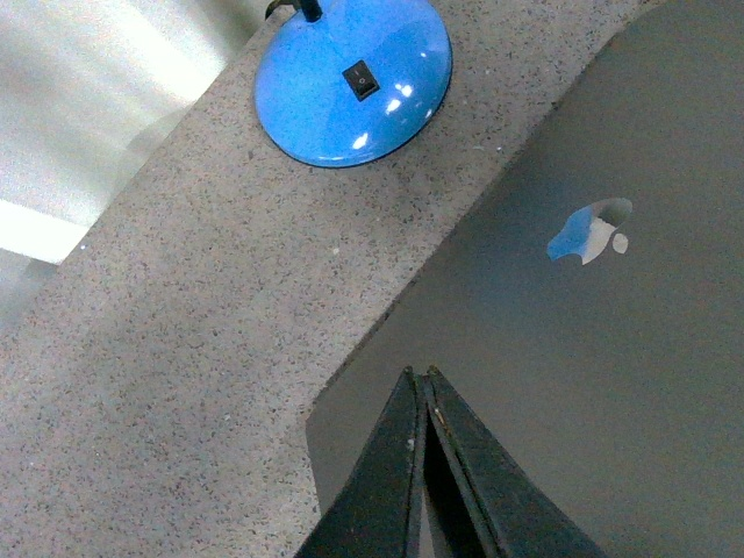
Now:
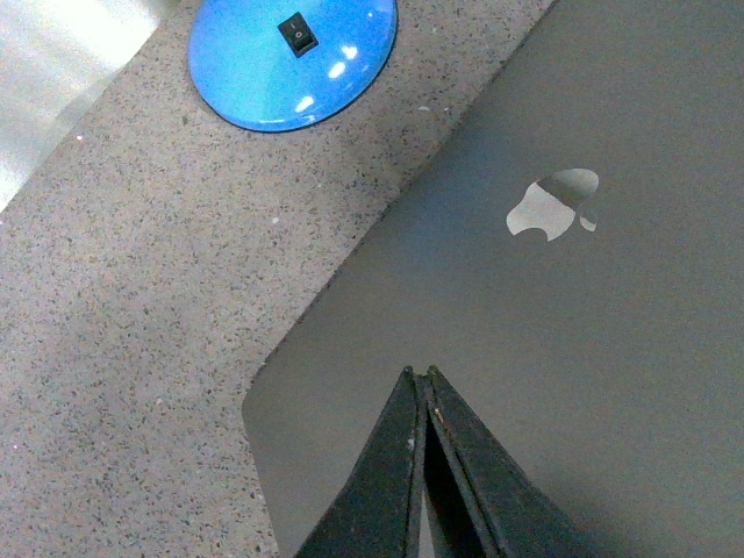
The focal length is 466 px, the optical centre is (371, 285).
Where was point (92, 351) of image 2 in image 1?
[165, 369]
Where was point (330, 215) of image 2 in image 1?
[388, 248]
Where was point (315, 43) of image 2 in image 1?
[377, 88]
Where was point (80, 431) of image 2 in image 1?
[155, 442]
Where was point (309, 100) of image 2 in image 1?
[368, 138]
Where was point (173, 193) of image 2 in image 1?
[240, 223]
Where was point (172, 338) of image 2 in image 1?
[239, 359]
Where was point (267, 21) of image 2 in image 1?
[331, 65]
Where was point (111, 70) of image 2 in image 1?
[180, 106]
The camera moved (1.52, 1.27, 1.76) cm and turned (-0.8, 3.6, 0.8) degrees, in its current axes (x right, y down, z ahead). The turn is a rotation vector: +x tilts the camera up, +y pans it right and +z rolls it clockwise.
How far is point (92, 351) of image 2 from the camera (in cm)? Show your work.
Same point in image 1: (165, 369)
Lens distortion: small
Without the rotation = (165, 369) rotated by (0.8, -3.6, -0.8) degrees = (131, 368)
Shift in x = 131 - 92 = 39 px
Pixels from centre = 131 - 371 = -240 px
Depth = (focal length * move right - pixels from centre * move ahead) / shift = (466 * 1.52 - (-240) * 1.76) / 39 = (708.32 - (-422.4)) / 39 = 1130.72 / 39 = 29.0 cm
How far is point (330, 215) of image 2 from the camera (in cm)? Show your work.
Same point in image 1: (388, 248)
Lens distortion: small
Without the rotation = (388, 248) rotated by (0.8, -3.6, -0.8) degrees = (358, 241)
Shift in x = 358 - 330 = 28 px
Pixels from centre = 358 - 371 = -13 px
Depth = (focal length * move right - pixels from centre * move ahead) / shift = (466 * 1.52 - (-13) * 1.76) / 28 = (708.32 - (-22.88)) / 28 = 731.2 / 28 = 26.1 cm
